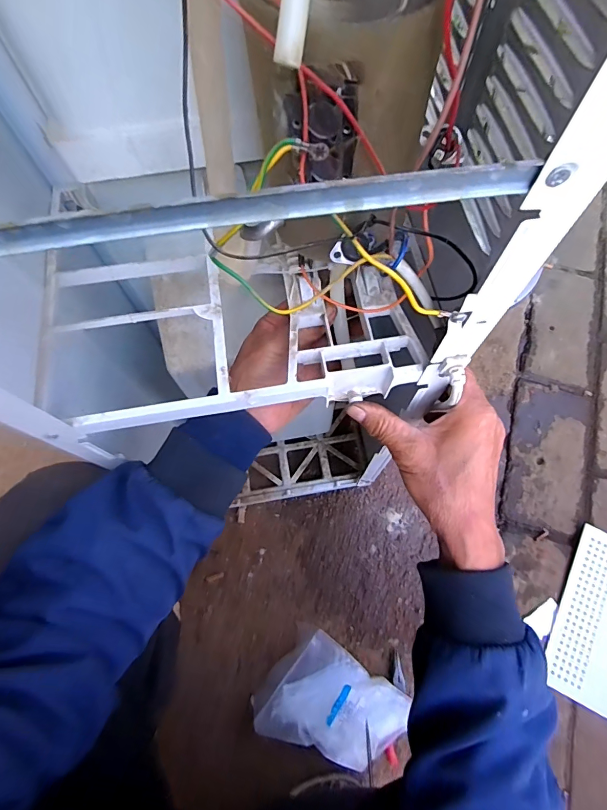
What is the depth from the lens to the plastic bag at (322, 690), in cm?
60.8
